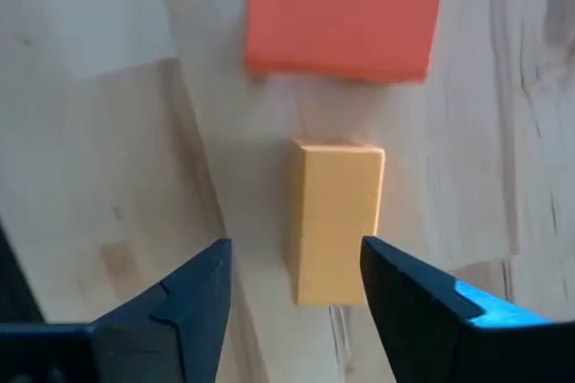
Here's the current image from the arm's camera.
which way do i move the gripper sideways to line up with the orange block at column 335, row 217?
right
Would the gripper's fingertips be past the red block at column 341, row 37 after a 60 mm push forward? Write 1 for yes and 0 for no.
1
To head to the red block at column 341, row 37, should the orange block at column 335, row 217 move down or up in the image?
up
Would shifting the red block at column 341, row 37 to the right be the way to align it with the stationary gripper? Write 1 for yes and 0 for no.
0
